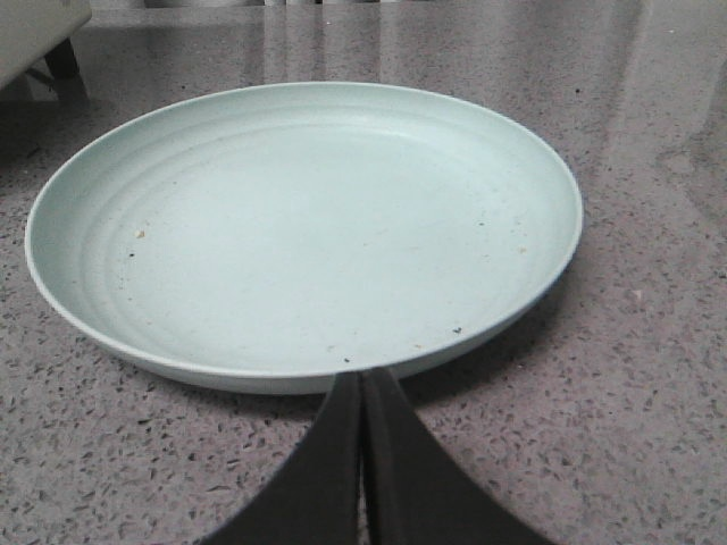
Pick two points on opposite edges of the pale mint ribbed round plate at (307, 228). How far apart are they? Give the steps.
Real size: about 18.3 cm
Edges: (25, 252), (583, 224)
Size in the image = sqrt((583 - 25)^2 + (252 - 224)^2) = 559 px
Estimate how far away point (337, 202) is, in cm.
24.8
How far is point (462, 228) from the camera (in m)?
0.23
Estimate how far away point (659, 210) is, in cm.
24.8
